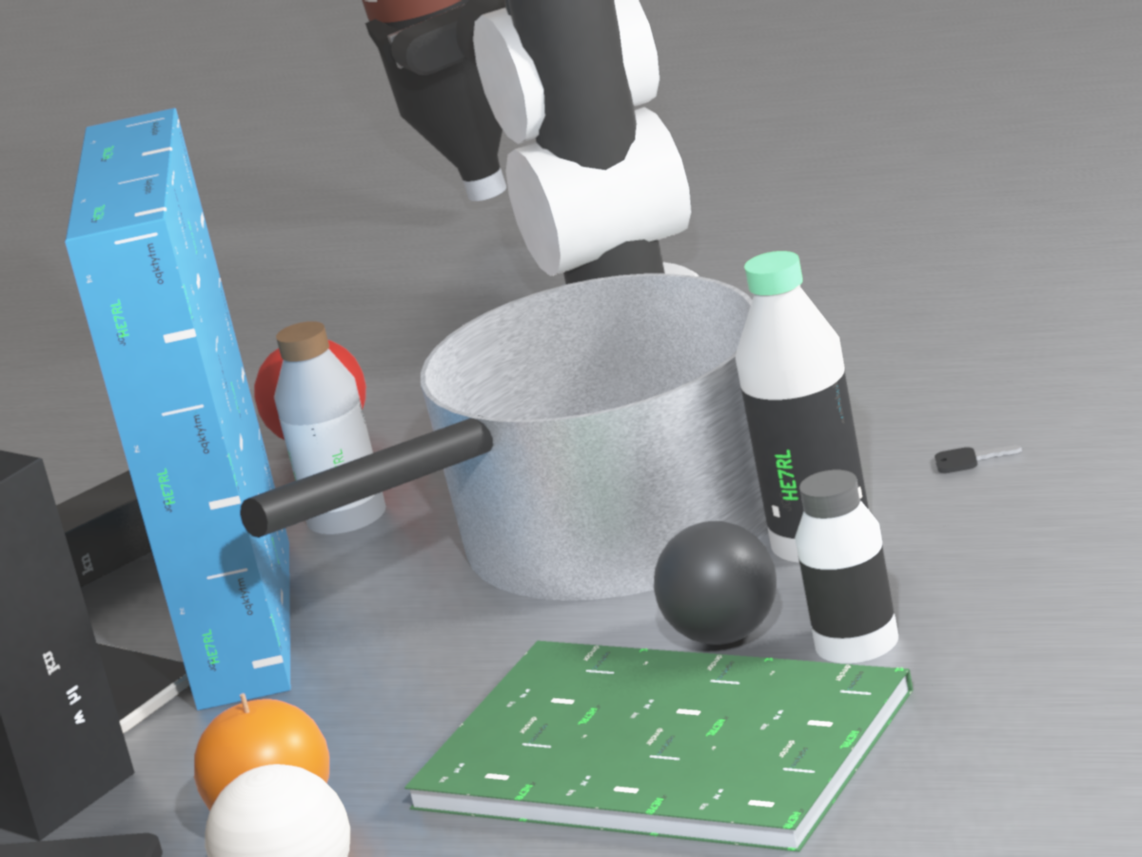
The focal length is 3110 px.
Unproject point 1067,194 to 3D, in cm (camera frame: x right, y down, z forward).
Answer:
(34.7, -16.3, 217.7)

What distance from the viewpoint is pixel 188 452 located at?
1.673 metres

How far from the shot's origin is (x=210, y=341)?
1.713 m

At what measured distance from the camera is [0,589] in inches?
62.86

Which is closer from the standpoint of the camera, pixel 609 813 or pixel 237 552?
pixel 609 813

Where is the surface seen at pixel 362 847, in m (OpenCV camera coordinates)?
(-0.105, 0.211, 1.571)

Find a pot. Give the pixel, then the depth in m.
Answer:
[576,471], 1.728 m

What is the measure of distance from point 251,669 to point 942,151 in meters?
0.804

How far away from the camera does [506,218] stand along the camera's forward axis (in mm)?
2354

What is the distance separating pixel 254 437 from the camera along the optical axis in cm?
183.7

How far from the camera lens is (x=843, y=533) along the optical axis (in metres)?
1.615

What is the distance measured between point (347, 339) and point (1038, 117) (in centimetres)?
55.1

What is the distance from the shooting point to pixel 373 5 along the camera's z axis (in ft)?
7.375

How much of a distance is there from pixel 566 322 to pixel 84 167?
32.9 cm

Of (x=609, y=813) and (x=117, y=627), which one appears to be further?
(x=117, y=627)

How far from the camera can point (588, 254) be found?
6.641 ft

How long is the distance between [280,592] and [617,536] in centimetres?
20.2

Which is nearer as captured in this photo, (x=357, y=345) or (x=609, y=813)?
(x=609, y=813)

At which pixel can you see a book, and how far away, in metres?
(664, 744), 1.578 metres
